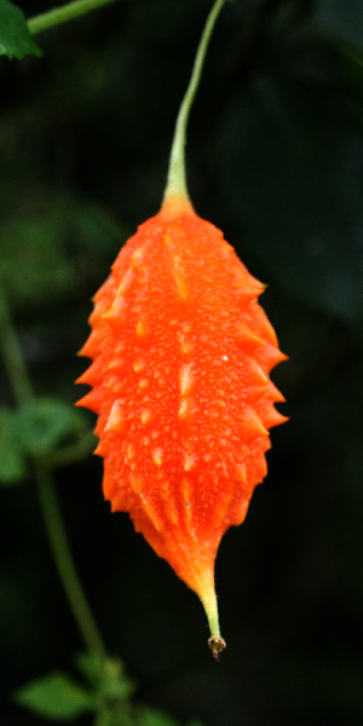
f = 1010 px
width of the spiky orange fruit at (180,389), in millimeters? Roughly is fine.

26 mm

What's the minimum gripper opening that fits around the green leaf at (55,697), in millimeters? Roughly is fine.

8 mm

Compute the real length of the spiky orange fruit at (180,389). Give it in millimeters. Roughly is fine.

60 mm

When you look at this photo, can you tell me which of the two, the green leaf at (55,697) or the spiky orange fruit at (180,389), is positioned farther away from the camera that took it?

the green leaf

